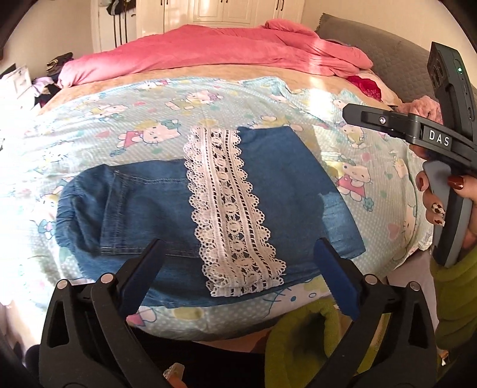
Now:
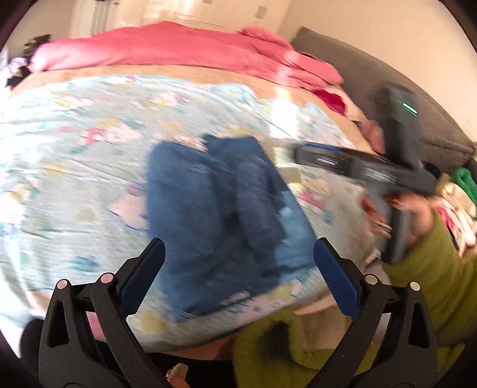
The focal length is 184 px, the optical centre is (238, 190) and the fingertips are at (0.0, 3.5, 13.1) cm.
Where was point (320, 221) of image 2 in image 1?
[359, 207]
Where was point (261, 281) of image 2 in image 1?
[297, 268]
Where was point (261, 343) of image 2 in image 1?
[296, 335]
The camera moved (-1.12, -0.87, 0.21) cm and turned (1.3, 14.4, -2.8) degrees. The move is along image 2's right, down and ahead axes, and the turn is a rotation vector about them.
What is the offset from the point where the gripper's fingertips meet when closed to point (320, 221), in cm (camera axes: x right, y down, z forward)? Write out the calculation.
Match in image 1: (359, 207)
Lens distortion: too large to triangulate
Depth: about 25.8 cm
Right of the camera: about 12.6 cm
Down from the camera: about 4.7 cm
From the fingertips = (right, down, depth) - fingertips = (12.6, 4.7, 25.8) - (0.0, 3.5, 13.1) = (12.6, 1.2, 12.7) cm
Would the fingertips close on that exact spot? no
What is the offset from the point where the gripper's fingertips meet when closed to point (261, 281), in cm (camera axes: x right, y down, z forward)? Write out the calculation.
Match in image 1: (297, 268)
Lens distortion: too large to triangulate
Depth: about 17.9 cm
Right of the camera: about 2.4 cm
Down from the camera: about 9.7 cm
From the fingertips = (right, down, depth) - fingertips = (2.4, 9.7, 17.9) - (0.0, 3.5, 13.1) = (2.4, 6.2, 4.8) cm
Would the fingertips close on that exact spot? no
